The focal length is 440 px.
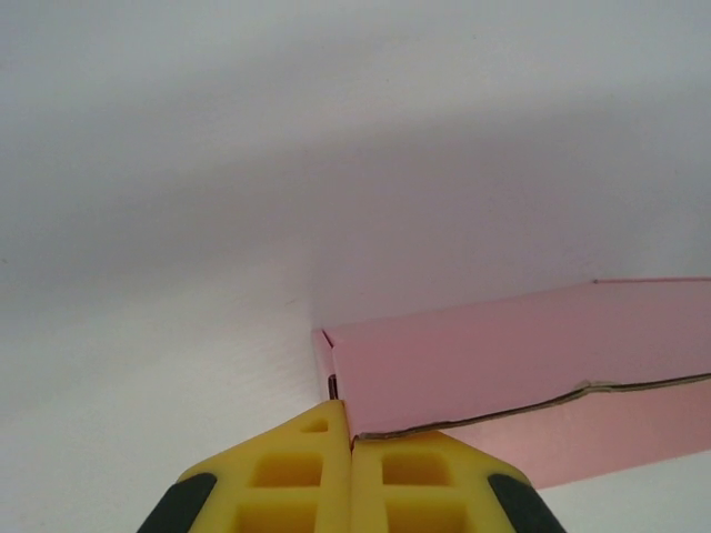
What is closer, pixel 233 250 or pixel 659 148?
pixel 233 250

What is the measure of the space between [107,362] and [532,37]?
0.858ft

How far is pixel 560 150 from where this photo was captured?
228 mm

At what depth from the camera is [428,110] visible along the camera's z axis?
216mm

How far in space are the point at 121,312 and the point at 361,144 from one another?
13.4 centimetres

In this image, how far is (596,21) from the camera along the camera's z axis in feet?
0.76

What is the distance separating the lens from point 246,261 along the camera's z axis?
200 mm

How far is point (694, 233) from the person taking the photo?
24.1cm

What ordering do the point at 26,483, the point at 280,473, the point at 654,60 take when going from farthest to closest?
the point at 654,60 > the point at 26,483 > the point at 280,473

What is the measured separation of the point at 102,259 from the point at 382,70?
15.7 cm

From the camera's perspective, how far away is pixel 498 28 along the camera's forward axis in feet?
0.73

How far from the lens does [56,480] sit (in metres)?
0.18

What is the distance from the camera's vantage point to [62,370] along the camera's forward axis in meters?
0.19

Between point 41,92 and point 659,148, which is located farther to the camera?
point 659,148

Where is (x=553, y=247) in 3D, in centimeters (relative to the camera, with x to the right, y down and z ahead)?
(10.5, -1.0, 22.6)

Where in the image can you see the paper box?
(521, 354)

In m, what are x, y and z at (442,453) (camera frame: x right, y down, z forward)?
(0.015, 0.030, 0.071)

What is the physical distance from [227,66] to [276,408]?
16.0cm
